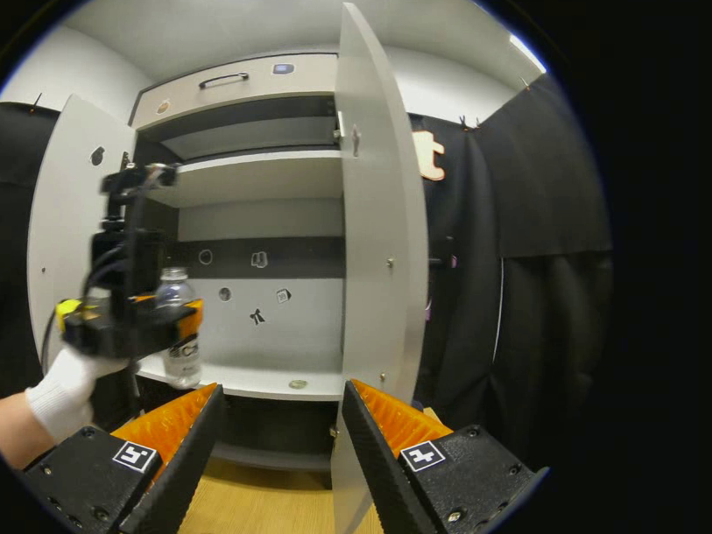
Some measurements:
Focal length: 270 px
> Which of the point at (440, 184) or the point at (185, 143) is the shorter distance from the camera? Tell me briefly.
The point at (185, 143) sits closer.
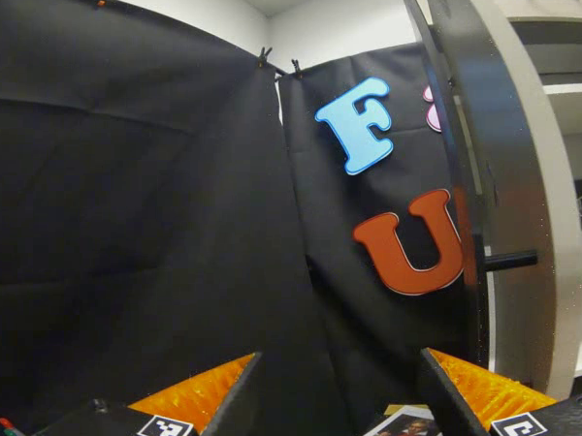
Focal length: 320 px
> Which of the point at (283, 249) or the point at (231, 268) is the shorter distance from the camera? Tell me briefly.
The point at (231, 268) sits closer.
